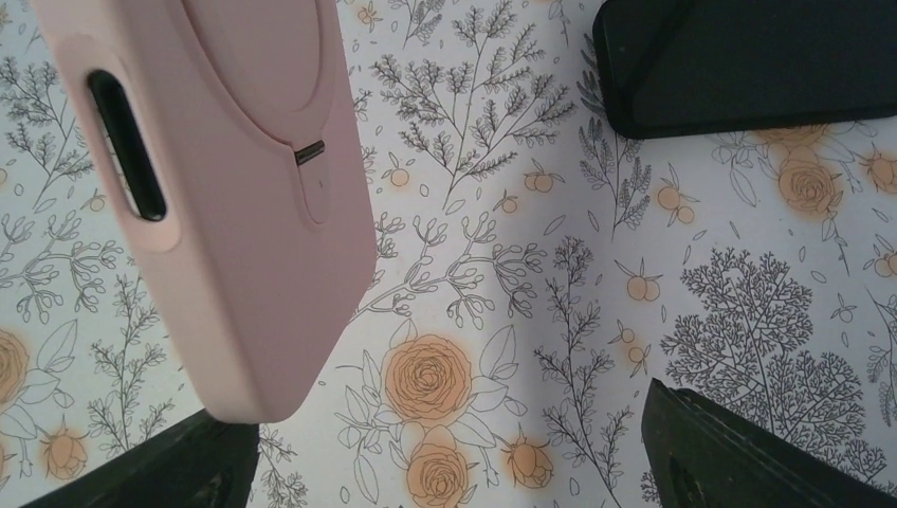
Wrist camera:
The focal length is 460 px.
Moving sideways at a steady speed, the black phone would exit the picture quickest by heading which way, left or right?
(1) right
(2) left
(1) right
Tapping the black phone on its left edge sends it which way, away from the centre or toward the centre of the image?
(1) away from the centre
(2) toward the centre
(1) away from the centre
If the image were mistakenly rotated 180 degrees, which side of centre would the pink case at pixel x=256, y=258 land on, right or left?
(1) right
(2) left
(1) right
